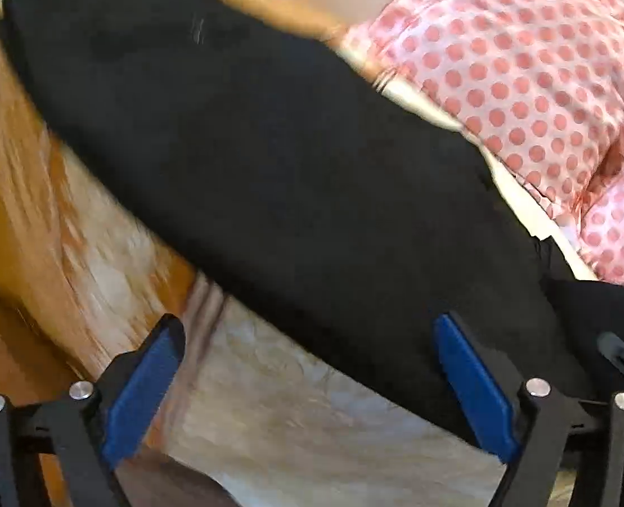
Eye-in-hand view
I'd like the distance from the camera to the pale rug at x=313, y=422. Give it in mm.

I'd estimate 144 mm.

What distance is the pink polka-dot pillow at x=538, y=73 from the camera at, in mm?

Roughly 395 mm.

Out of point x=268, y=4 and point x=394, y=415, which is closer in?

Point x=394, y=415, by the look of it.

Tell me how far into the scene point x=400, y=58 sits, measured from the camera. Give it in mm.

The camera is 461 mm from point x=400, y=58.

Depth estimate for point x=98, y=164, please. Give it in mm.

Depth: 95 mm.

Of the two, point x=246, y=374 and point x=357, y=43, which is closest to the camera?

Pretty sure it's point x=246, y=374.

Depth reading at point x=228, y=230, in mm?

About 99 mm.

